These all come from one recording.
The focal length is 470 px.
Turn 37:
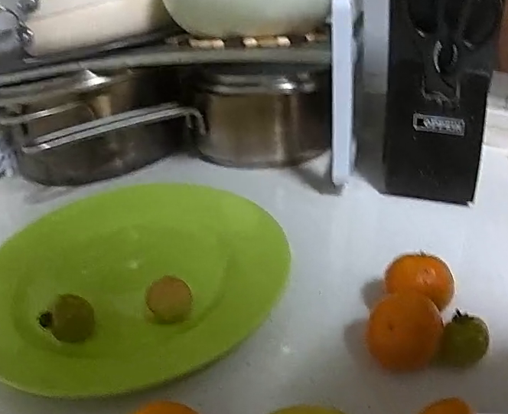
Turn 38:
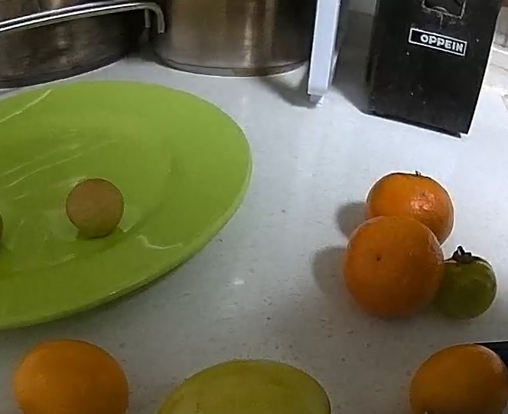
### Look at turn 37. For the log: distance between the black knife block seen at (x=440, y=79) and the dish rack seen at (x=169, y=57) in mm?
Approximately 217 millimeters.

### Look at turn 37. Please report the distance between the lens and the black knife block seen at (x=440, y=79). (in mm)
The camera is 350 millimeters from the black knife block seen at (x=440, y=79).

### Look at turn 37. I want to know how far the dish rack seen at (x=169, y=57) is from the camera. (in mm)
That's 376 millimeters.

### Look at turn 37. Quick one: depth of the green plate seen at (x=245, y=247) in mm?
The green plate seen at (x=245, y=247) sits about 316 millimeters away.

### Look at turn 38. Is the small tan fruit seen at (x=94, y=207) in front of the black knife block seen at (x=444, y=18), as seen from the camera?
Yes

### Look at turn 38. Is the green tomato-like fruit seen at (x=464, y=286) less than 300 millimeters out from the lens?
Yes

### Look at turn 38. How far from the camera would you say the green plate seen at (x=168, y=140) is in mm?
It's 274 millimeters away.

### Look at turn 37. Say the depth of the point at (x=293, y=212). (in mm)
Around 383 millimeters.

